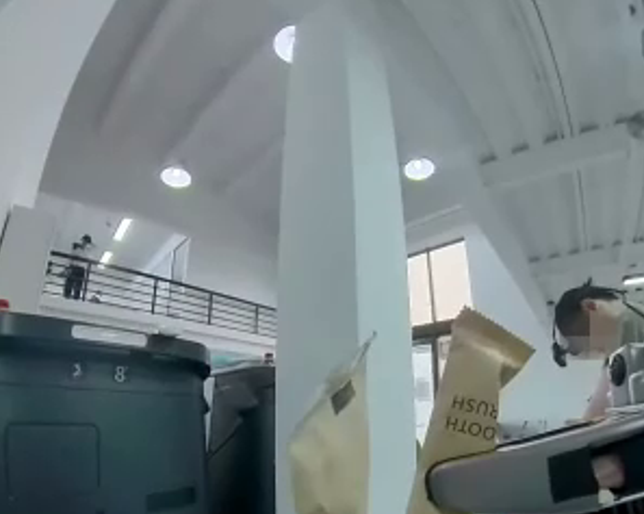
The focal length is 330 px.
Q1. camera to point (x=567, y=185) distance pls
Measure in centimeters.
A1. 235.9 cm.

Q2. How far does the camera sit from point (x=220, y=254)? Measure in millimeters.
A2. 6633 mm.

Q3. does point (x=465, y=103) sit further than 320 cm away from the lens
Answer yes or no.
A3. No.

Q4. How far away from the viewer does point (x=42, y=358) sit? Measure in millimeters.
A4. 433 mm.

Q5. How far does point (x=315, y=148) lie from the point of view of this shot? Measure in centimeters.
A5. 84.5 cm.

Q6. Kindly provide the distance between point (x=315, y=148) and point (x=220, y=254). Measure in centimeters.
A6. 613.1 cm.

